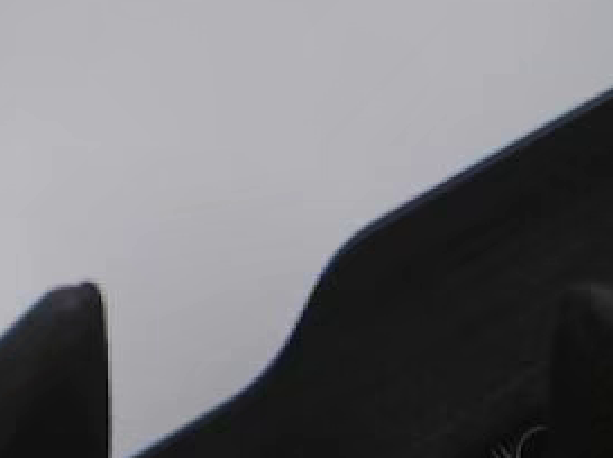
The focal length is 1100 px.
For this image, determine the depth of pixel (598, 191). 109.2 cm
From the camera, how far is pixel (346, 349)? 103.1 cm
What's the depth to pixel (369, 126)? 35.5 cm
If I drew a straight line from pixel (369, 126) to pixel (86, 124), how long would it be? 9.0 cm
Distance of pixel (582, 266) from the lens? 106.9 cm
